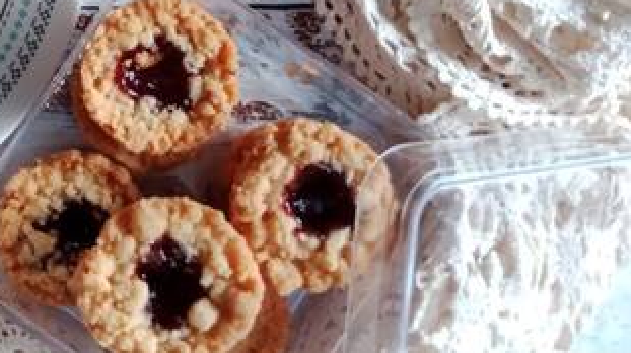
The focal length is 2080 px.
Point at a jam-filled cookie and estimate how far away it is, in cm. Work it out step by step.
Position in the image: (169, 287)
Edges: (72, 280), (274, 299)
Apparent size = √((274 − 72)² + (299 − 280)²) = 203 px
Physical size ≈ 6.4 cm
Distance from the camera = focal length × physical size ÷ apparent size = 2080 × 6.4 ÷ 203 = 65.6 cm
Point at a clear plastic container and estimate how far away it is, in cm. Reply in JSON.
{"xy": [333, 317], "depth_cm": 67.3}
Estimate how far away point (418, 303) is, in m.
0.667
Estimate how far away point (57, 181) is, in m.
0.676
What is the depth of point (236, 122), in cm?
69.0
